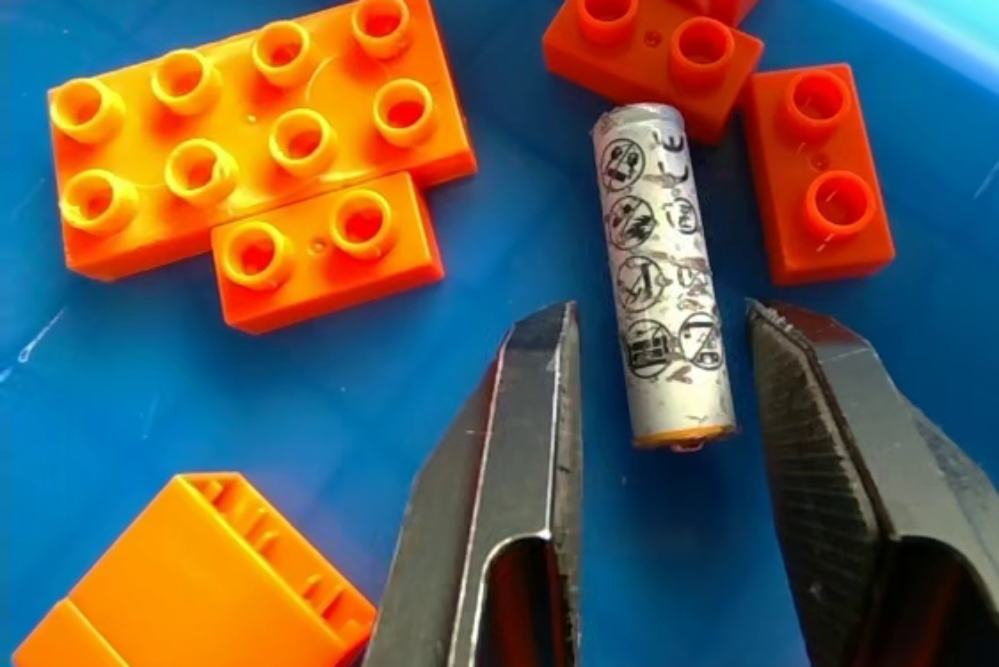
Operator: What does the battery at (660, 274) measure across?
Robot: 14 millimetres.
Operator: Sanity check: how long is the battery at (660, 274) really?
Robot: 50 millimetres.
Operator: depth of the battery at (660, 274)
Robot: 100 millimetres.
